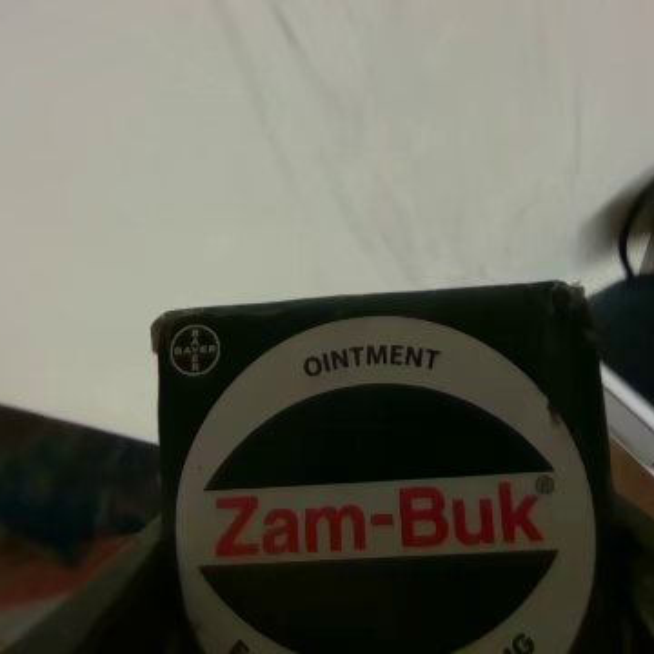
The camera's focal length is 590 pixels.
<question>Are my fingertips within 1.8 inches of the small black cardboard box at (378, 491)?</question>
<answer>Yes</answer>
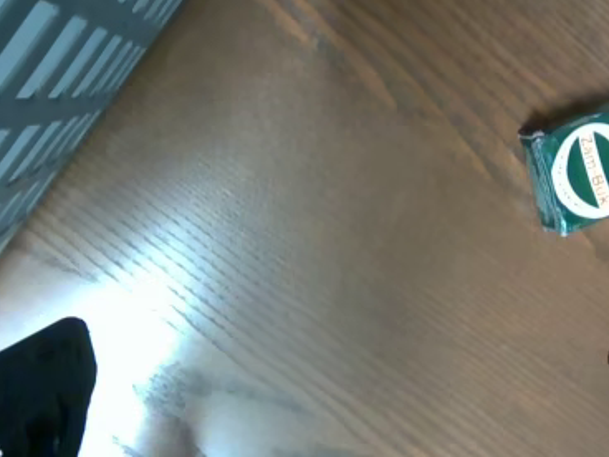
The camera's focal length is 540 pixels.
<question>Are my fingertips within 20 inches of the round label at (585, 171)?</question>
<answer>Yes</answer>
